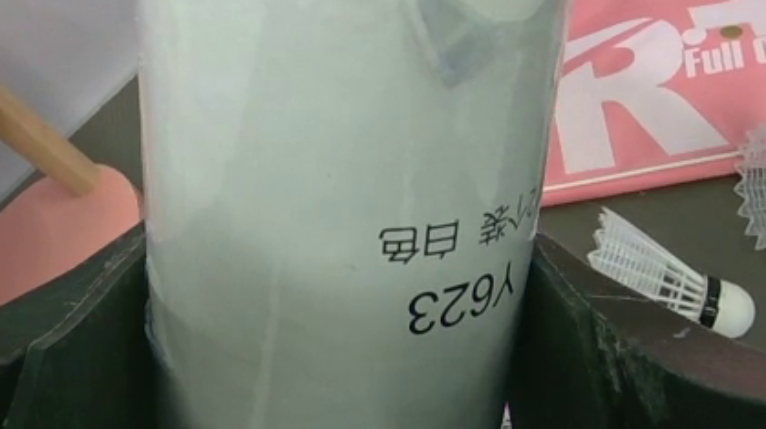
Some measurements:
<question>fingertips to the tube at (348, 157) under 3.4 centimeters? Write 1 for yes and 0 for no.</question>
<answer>0</answer>
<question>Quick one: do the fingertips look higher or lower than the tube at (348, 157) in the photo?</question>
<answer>lower</answer>
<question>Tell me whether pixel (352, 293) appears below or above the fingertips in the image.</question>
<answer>below</answer>
